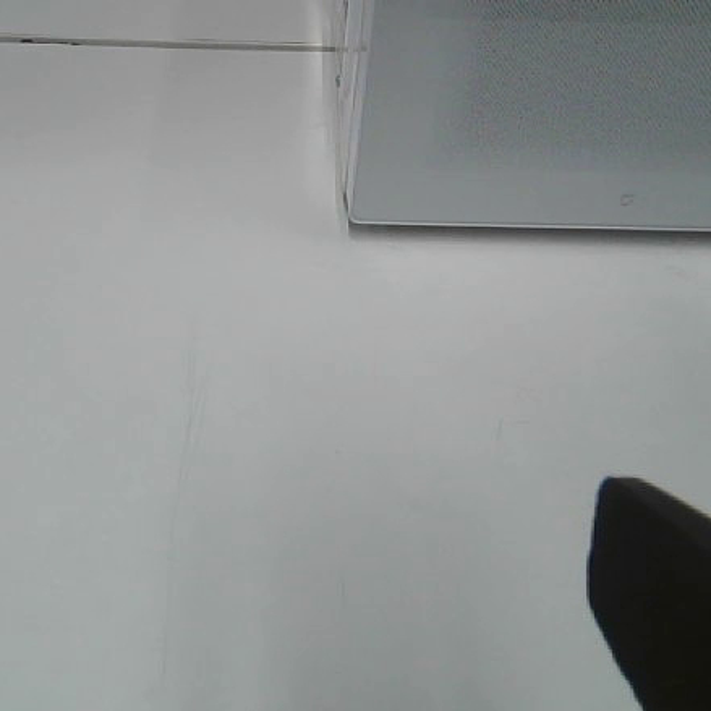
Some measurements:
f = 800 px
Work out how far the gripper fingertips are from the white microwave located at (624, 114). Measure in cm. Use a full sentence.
The separation between the fingertips and the white microwave located at (624, 114) measures 43.8 centimetres.
